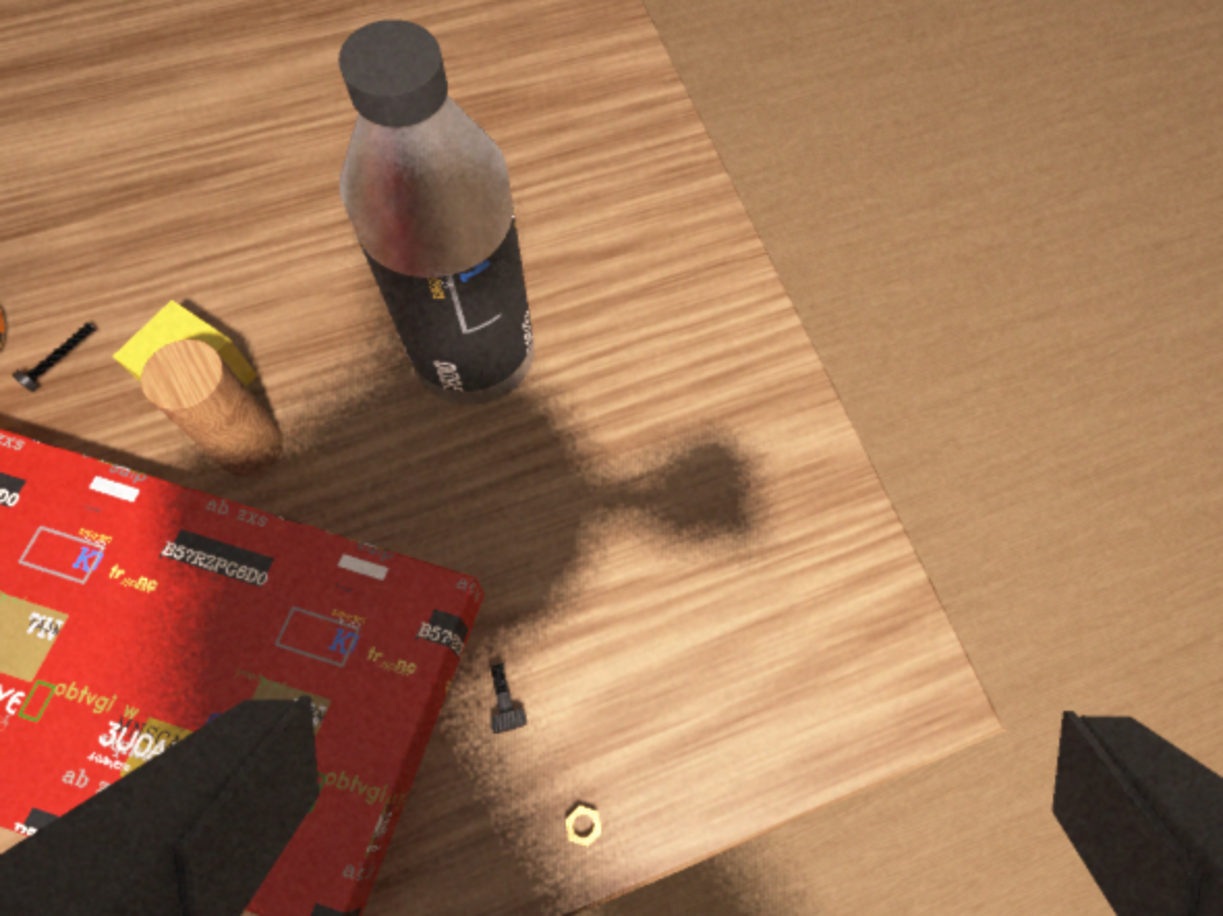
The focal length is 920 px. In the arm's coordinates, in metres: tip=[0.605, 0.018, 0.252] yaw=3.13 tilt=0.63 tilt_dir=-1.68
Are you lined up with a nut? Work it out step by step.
Nut: at (571, 821)
Going straight down, the gripper lands at: (633, 797)
Error right in the image ≈ -0.025 m
Error up in the image ≈ -0.009 m
Image right, in the arm's axes = (cos(yaw), sin(yaw)) = (cos(3.13), sin(3.13)) = (-1.000, 0.012)
Image up, in the arm's axes = (-sin(yaw), cos(yaw)) = (-0.012, -1.000)
Move = error right * image right + error up * image up = -0.025 * (-1.000, 0.012) + (-0.009) * (-0.012, -1.000) = (0.025, 0.009) m
Target = tip + move = (0.605, 0.018) + (0.025, 0.009) = (0.630, 0.027) m
Distance to move = sqrt(0.025^2 + 0.009^2) = 0.027 m
Lined up (within 0.02 m)? 0.027 >= 0.02, so no
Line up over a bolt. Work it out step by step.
Bolt: at (504, 703)
Going straight down, the gripper lands at: (633, 797)
Error right in the image ≈ -0.053 m
Error up in the image ≈ 0.034 m
Image right, in the arm's axes = (cos(yaw), sin(yaw)) = (cos(3.13), sin(3.13)) = (-1.000, 0.012)
Image up, in the arm's axes = (-sin(yaw), cos(yaw)) = (-0.012, -1.000)
Move = error right * image right + error up * image up = -0.053 * (-1.000, 0.012) + 0.034 * (-0.012, -1.000) = (0.053, -0.035) m
Target = tip + move = (0.605, 0.018) + (0.053, -0.035) = (0.658, -0.017) m
Distance to move = sqrt(0.053^2 + (-0.035)^2) = 0.064 m
Lined up already (within 0.02 m)? 0.064 >= 0.02, so no
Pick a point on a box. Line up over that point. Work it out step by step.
Box: at (202, 633)
Going straight down, the gripper lands at: (633, 797)
Error right in the image ≈ -0.170 m
Error up in the image ≈ 0.055 m
Image right, in the arm's axes = (cos(yaw), sin(yaw)) = (cos(3.13), sin(3.13)) = (-1.000, 0.012)
Image up, in the arm's axes = (-sin(yaw), cos(yaw)) = (-0.012, -1.000)
Move = error right * image right + error up * image up = -0.170 * (-1.000, 0.012) + 0.055 * (-0.012, -1.000) = (0.169, -0.057) m
Target = tip + move = (0.605, 0.018) + (0.169, -0.057) = (0.774, -0.039) m
Distance to move = sqrt(0.169^2 + (-0.057)^2) = 0.178 m
Lined up already (within 0.02 m)? 0.178 >= 0.02, so no
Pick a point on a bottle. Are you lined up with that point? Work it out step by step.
Bottle: at (434, 216)
Going straight down, the gripper lands at: (633, 797)
Error right in the image ≈ -0.076 m
Error up in the image ≈ 0.176 m
Image right, in the arm's axes = (cos(yaw), sin(yaw)) = (cos(3.13), sin(3.13)) = (-1.000, 0.012)
Image up, in the arm's axes = (-sin(yaw), cos(yaw)) = (-0.012, -1.000)
Move = error right * image right + error up * image up = -0.076 * (-1.000, 0.012) + 0.176 * (-0.012, -1.000) = (0.074, -0.177) m
Target = tip + move = (0.605, 0.018) + (0.074, -0.177) = (0.679, -0.159) m
Distance to move = sqrt(0.074^2 + (-0.177)^2) = 0.192 m
Lined up (within 0.02 m)? 0.192 >= 0.02, so no
